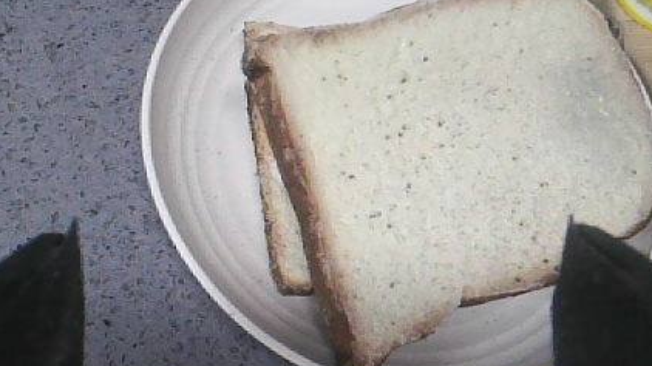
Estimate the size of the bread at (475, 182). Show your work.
Actual span ≈ 10.3 cm
Edges: (417, 3), (512, 294)
Span in the image = √((512 - 417)² + (294 - 3)²) = 306 px
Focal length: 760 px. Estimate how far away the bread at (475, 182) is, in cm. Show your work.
Depth = focal length · actual span / span in the image = 760 · 10.3 / 306 = 25.6 cm
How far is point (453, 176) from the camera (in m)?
0.255
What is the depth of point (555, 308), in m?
0.104
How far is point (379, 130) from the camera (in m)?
0.252
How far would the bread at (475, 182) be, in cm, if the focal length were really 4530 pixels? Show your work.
Depth = focal length · actual span / span in the image = 4530 · 10.3 / 306 = 152.5 cm
